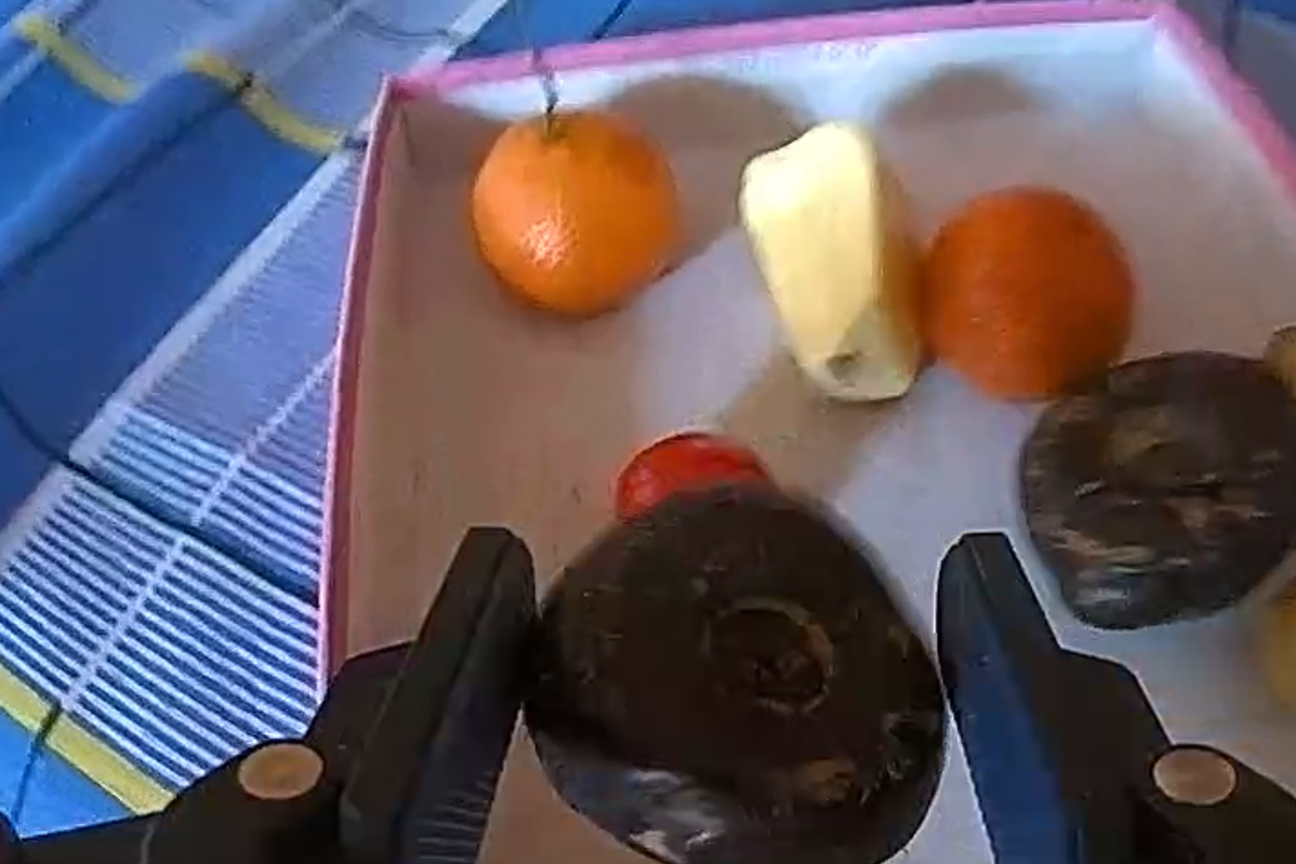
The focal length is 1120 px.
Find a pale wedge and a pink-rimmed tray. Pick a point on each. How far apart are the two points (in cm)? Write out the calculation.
Pale wedge: at (836, 262), depth ~ 19.3 cm
Pink-rimmed tray: at (359, 381), depth ~ 18.5 cm
Offset across the image ~ 8.5 cm
Depth offset = 19.3 - 18.5 = 0.8 cm
Distance = sqrt(offset across the image**2 + depth offset**2) = sqrt(8.5**2 + 0.8**2) = 8.5 cm
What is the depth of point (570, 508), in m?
0.192
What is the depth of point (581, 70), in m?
0.247
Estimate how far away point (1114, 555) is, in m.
0.156
